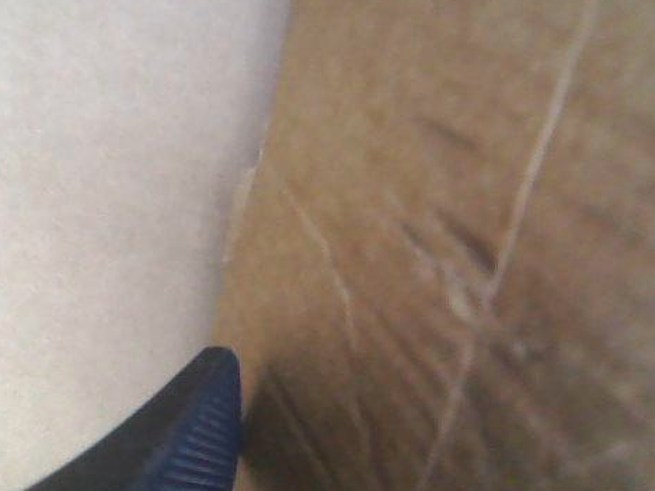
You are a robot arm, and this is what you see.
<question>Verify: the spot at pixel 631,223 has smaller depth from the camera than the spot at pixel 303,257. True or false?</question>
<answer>True</answer>
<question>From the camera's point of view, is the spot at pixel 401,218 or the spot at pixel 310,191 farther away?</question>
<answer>The spot at pixel 310,191</answer>
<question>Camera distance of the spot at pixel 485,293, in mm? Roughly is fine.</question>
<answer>82 mm</answer>
